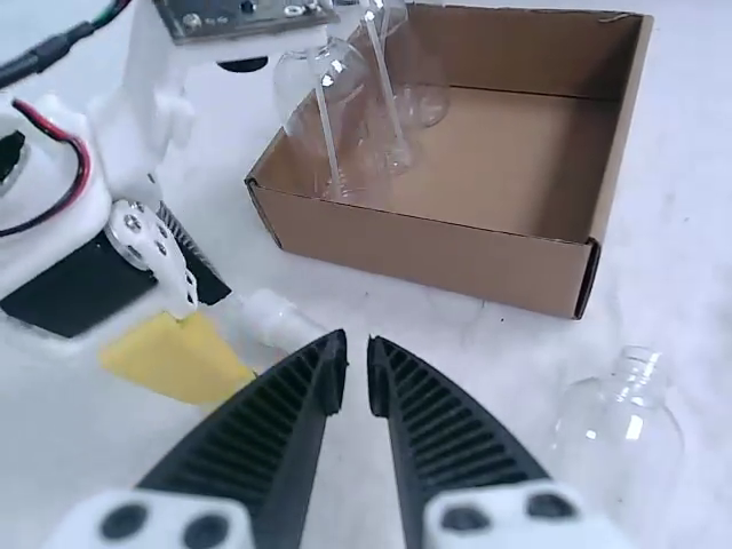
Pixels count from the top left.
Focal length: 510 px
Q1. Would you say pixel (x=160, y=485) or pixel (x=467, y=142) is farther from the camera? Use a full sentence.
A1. Between pixel (x=160, y=485) and pixel (x=467, y=142), the one lying at greater depth is pixel (x=467, y=142).

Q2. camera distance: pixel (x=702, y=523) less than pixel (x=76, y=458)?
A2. yep

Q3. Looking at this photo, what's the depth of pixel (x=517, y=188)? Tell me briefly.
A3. The photo places pixel (x=517, y=188) at a depth of 27.5 cm.

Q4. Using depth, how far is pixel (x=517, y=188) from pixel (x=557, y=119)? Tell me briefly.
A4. Pixel (x=517, y=188) and pixel (x=557, y=119) sit about 5.7 cm from each other.

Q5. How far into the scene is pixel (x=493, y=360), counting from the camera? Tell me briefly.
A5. The depth at pixel (x=493, y=360) is 22.2 cm.

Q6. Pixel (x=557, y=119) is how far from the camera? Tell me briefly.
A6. In camera coordinates, pixel (x=557, y=119) has a depth of 29.8 cm.

